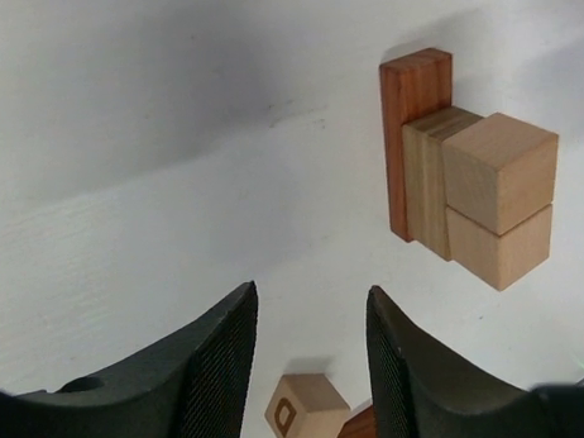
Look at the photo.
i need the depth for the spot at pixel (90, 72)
16.3 centimetres
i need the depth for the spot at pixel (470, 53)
23.1 centimetres
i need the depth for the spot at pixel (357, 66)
20.6 centimetres
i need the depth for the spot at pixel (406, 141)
21.3 centimetres
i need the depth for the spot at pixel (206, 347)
9.4 centimetres
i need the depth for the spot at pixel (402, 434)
6.9 centimetres
